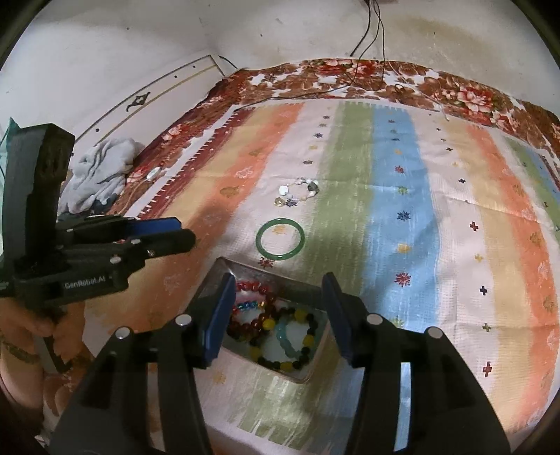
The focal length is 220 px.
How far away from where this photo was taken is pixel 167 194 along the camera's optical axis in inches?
18.53

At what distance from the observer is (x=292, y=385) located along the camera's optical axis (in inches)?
7.54

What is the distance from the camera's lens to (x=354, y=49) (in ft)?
2.396

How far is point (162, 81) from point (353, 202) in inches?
41.91

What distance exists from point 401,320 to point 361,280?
7.6cm

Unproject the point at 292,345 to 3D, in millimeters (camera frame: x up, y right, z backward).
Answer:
(-137, 14, -220)

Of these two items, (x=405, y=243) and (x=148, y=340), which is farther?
(x=405, y=243)

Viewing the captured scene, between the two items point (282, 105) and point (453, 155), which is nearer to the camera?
point (453, 155)

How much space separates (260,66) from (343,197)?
3.644 feet

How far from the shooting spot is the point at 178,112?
86.2cm

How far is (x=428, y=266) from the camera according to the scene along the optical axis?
239 millimetres

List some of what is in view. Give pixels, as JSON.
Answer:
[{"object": "open box", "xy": [224, 273]}]

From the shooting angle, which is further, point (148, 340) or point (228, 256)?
point (228, 256)

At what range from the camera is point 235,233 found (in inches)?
13.72

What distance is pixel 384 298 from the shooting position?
23.1 cm

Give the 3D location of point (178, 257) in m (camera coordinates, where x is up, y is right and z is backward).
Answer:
(-0.052, -0.172, -0.334)

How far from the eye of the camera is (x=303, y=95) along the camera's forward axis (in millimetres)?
697

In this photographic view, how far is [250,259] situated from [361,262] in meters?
0.158
